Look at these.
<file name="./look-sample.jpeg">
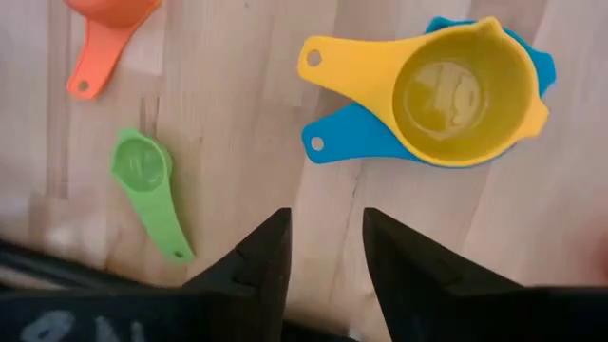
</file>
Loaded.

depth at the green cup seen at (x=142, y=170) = 10 in.
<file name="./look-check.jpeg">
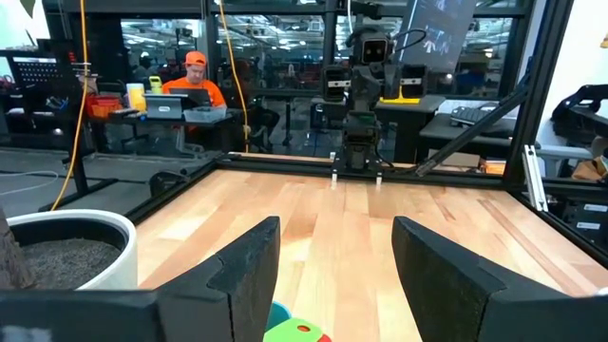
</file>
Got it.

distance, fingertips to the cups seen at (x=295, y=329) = 6 in.
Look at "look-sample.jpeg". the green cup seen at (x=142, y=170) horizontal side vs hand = Left.
